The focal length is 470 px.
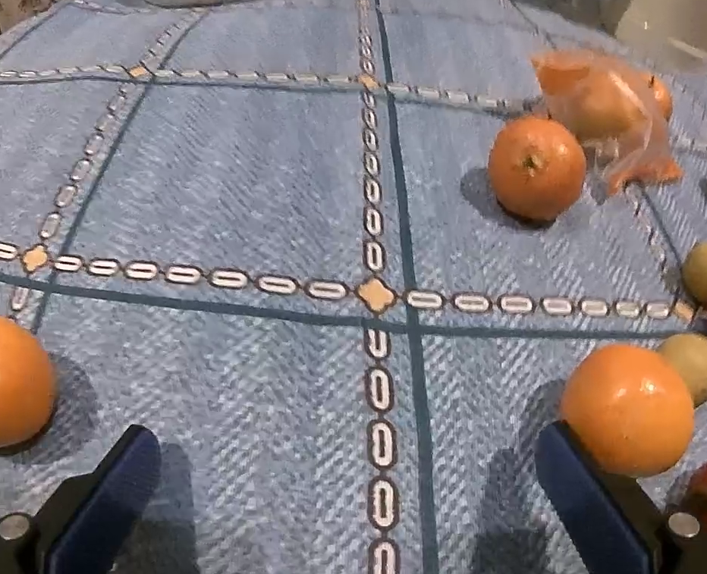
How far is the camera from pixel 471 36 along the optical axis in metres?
0.279

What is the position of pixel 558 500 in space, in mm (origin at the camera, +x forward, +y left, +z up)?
(93, -48, -49)

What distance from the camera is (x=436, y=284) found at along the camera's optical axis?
0.155 m

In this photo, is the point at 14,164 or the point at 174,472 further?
the point at 14,164

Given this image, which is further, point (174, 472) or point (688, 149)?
point (688, 149)

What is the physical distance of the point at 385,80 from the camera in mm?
232

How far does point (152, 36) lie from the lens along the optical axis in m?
0.253

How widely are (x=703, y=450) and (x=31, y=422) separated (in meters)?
0.209

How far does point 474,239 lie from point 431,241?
1.7 centimetres

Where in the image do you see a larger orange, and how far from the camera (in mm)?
(629,409), 99 mm

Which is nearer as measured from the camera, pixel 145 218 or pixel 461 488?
pixel 461 488

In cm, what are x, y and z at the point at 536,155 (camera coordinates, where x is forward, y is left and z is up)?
(15.6, -6.6, 4.8)

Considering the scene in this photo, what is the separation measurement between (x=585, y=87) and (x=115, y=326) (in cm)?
22.0

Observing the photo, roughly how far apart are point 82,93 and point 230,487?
215 millimetres

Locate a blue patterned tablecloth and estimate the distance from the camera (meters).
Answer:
[230, 188], 0.174 meters

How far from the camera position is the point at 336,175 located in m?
0.183

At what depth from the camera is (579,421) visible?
10.7 cm

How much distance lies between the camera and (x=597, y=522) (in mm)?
75

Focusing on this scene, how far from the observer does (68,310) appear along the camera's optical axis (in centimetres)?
13.5
